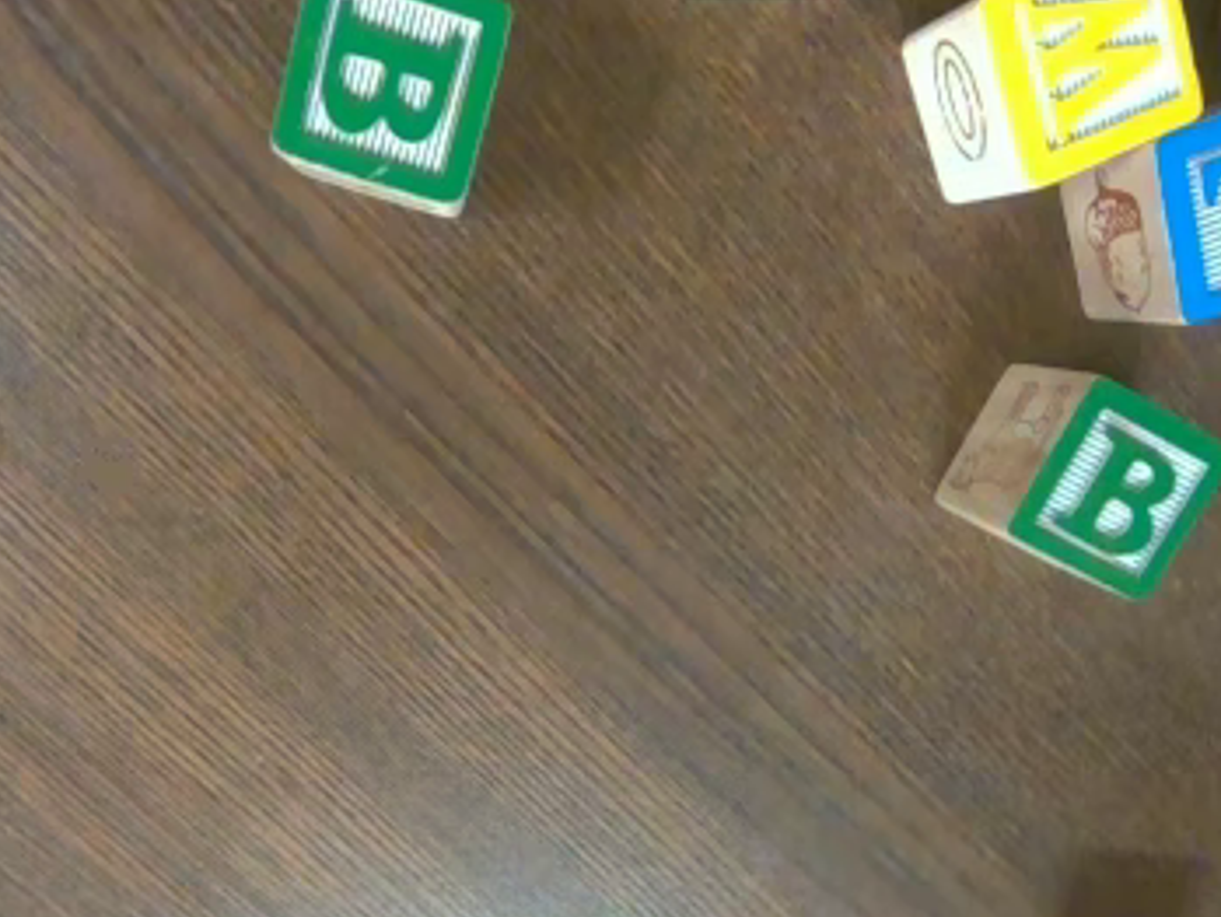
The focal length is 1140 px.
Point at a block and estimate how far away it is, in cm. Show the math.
Pixel: (397, 54)
Edges: (288, 60), (489, 110)
Size in pixels = √((489 - 288)² + (110 - 60)²) = 207 px
Real size ≈ 3.0 cm
Distance from the camera = focal length × real size / size in pixels = 1140 × 3.0 / 207 = 16.5 cm
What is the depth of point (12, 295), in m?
0.202
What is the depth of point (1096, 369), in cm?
21.7
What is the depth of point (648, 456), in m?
0.217
